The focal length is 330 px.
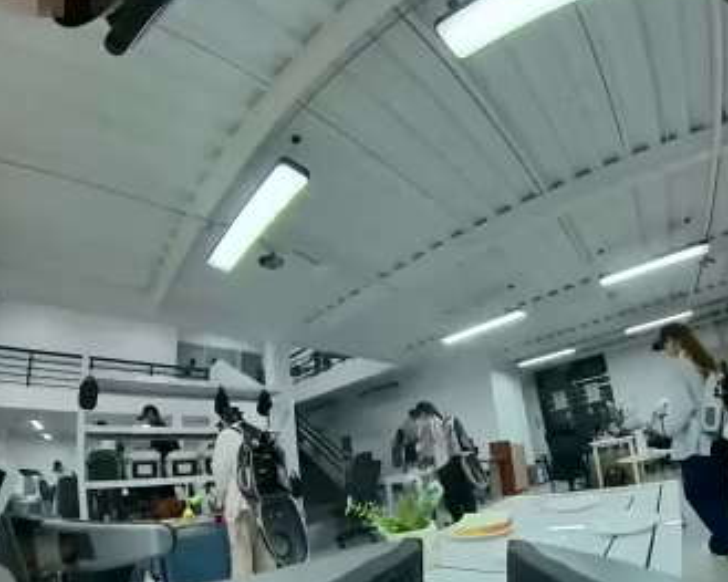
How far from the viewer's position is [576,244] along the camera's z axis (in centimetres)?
319.0

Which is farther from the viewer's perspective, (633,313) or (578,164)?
(633,313)

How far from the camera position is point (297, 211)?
9.423 ft

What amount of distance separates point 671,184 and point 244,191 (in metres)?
3.56

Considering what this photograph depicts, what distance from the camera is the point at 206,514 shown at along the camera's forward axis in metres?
2.12

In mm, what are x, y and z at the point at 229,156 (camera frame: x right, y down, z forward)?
(-846, -846, 2131)

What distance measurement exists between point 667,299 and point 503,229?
3796 mm

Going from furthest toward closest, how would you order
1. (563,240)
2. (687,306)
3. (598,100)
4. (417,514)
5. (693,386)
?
(687,306) > (563,240) > (598,100) > (693,386) > (417,514)

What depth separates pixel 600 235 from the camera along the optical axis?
3.03 m

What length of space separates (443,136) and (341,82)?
2.432 feet

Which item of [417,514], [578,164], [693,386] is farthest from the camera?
[578,164]

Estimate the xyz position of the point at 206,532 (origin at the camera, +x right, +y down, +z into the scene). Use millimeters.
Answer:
(-1135, 1477, 1822)

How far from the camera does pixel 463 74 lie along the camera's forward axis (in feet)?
5.97

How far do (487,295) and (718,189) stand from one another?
2.96 metres

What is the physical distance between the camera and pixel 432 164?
2463mm

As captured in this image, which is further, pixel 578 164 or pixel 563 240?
pixel 563 240

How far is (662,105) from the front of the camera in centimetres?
167.4

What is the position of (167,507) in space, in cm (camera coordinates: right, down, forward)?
(-155.9, 146.2, 207.4)

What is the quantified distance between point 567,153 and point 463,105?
2.989ft

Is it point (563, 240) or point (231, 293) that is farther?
point (231, 293)

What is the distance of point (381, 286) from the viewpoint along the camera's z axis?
150.05 inches

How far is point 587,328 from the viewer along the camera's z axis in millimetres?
4554

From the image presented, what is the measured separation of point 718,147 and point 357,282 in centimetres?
358.9
